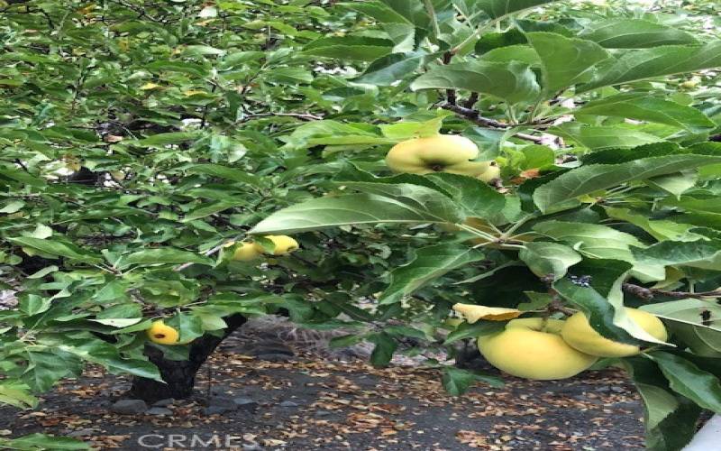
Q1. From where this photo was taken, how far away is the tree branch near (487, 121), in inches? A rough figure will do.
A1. 26 in

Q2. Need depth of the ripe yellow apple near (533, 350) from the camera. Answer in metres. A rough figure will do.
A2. 0.61 m

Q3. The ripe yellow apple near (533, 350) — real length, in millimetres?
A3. 69 mm

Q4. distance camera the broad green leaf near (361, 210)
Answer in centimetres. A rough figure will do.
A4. 58 cm

